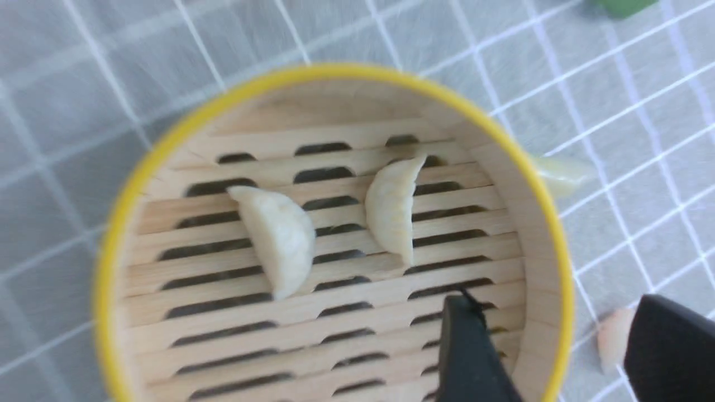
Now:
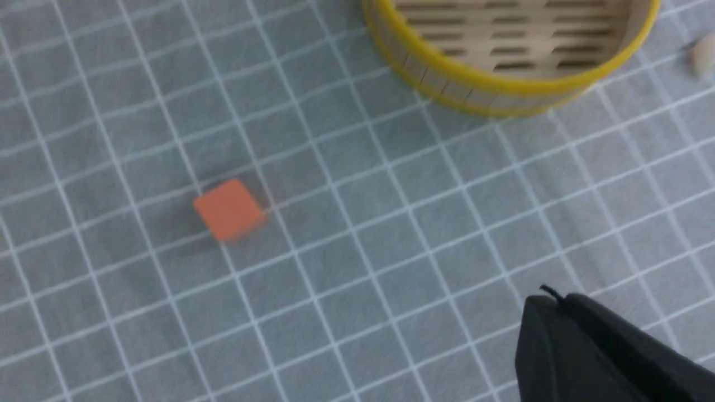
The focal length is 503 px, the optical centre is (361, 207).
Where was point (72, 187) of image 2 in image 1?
out of view
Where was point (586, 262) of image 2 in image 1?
out of view
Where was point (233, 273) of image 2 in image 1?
out of view
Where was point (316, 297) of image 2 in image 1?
out of view
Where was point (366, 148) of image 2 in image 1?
out of view
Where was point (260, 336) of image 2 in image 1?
out of view
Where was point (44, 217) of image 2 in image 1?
out of view
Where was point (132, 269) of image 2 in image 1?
out of view
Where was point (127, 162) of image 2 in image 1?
out of view
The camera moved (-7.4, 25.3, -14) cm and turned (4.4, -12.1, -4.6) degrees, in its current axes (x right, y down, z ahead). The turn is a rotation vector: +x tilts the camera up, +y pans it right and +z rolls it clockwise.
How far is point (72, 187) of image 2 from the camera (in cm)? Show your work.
Same point in image 1: out of view, so can't triangulate
Depth by eye ≈ 38.6 cm
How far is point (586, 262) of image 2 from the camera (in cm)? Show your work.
Same point in image 1: out of view, so can't triangulate
Depth by eye ≈ 40.0 cm
